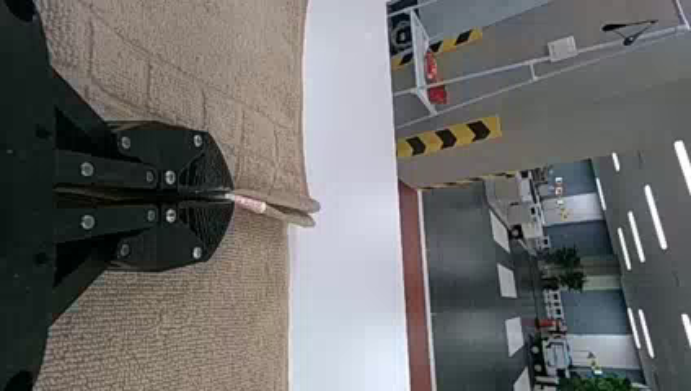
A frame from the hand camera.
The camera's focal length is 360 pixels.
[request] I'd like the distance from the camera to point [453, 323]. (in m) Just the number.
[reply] 3.45
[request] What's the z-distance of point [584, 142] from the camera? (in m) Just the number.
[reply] 2.13
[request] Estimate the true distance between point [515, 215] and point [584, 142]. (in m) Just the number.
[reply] 6.28
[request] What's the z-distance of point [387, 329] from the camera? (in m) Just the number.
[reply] 0.38
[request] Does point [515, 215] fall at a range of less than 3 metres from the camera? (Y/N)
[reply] N
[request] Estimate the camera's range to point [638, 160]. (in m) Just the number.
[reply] 7.31
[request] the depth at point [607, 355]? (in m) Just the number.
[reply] 12.45
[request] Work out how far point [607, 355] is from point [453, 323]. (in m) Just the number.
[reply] 12.91
